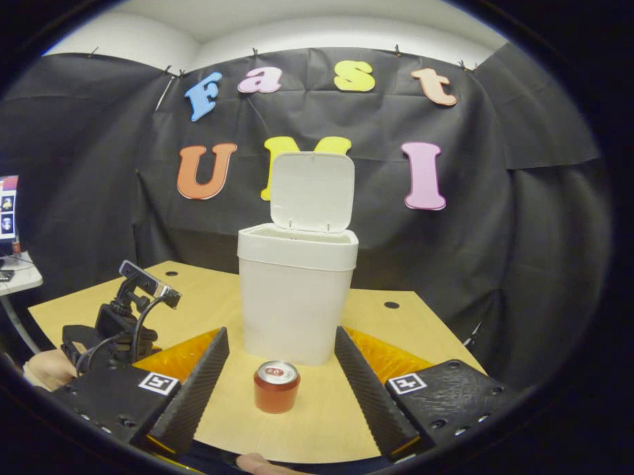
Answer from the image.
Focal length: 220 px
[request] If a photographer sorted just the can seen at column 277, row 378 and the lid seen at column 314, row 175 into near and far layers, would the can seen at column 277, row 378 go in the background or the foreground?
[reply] the foreground
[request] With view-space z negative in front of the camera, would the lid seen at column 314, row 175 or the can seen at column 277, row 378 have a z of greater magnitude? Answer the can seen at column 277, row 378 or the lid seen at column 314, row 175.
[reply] the lid
